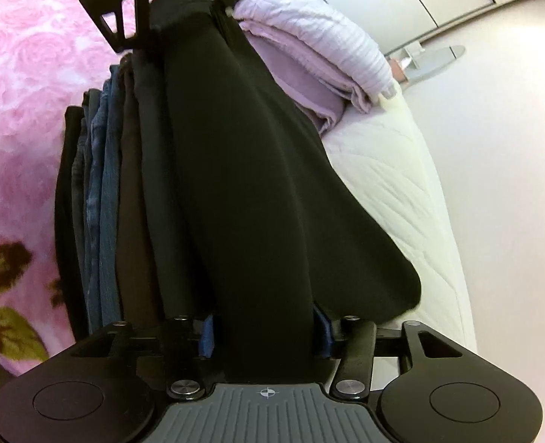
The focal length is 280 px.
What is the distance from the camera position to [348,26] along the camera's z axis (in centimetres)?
66.8

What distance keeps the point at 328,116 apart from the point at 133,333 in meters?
0.94

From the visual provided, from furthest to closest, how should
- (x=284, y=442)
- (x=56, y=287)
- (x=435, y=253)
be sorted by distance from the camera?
(x=435, y=253) → (x=56, y=287) → (x=284, y=442)

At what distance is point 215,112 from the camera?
123mm

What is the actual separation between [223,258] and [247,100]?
76 millimetres

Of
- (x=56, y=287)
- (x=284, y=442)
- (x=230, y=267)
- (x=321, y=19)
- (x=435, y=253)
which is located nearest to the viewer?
(x=284, y=442)

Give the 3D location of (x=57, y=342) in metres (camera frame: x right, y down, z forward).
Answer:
(-0.205, 0.112, 0.188)

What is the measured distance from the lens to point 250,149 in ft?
0.39

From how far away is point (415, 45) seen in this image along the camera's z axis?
1.71 meters

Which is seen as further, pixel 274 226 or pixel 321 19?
pixel 321 19

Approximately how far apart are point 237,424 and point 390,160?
2.155 feet

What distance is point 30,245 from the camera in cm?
20.8

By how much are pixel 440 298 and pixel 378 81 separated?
69.8cm

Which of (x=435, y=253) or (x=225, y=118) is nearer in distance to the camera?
(x=225, y=118)

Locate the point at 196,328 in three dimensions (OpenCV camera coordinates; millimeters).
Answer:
(-25, 35, 85)

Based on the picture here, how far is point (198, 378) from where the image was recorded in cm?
5.8

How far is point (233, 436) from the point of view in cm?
4.0

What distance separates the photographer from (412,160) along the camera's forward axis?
1.919ft

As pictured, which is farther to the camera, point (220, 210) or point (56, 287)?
point (56, 287)

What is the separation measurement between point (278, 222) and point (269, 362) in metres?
0.06

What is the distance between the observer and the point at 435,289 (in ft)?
1.12

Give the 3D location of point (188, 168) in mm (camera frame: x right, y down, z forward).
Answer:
(-38, -24, 120)
